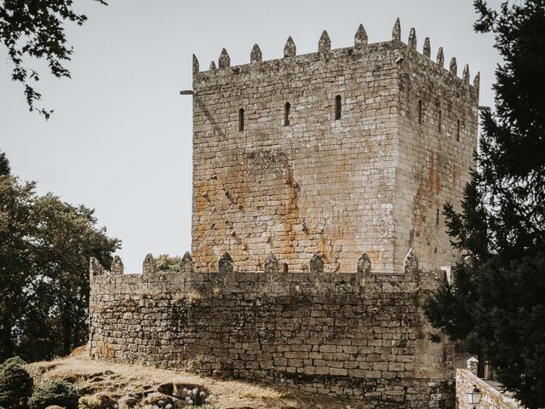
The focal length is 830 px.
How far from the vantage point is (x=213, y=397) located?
20953 millimetres

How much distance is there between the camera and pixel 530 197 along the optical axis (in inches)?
612

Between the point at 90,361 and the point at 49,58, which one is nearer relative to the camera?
the point at 49,58

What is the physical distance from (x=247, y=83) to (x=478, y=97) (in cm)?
848

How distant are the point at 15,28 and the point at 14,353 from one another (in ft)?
93.4

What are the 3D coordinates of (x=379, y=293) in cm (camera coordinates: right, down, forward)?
(274, 228, 2133)

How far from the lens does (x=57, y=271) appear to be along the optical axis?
37.9 m

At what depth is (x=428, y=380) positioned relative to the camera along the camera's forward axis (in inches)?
833

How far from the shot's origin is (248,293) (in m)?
22.2

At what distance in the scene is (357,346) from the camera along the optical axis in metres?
21.2

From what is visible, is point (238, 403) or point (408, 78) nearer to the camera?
point (238, 403)

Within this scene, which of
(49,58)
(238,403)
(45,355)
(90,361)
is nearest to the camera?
(49,58)

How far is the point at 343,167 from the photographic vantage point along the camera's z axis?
25.8 meters

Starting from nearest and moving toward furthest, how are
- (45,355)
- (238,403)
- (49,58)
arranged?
(49,58) < (238,403) < (45,355)

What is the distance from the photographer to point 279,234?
87.2 ft

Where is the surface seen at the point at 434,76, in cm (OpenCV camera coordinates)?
(531, -420, 2728)

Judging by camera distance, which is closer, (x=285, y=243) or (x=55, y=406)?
(x=55, y=406)

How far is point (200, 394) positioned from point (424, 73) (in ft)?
41.1

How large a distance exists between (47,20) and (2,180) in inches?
1102

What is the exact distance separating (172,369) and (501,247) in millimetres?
10651

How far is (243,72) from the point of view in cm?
2792

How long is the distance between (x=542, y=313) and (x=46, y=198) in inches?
1152

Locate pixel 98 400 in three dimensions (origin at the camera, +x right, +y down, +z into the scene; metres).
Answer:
(-4.48, 5.03, 21.44)
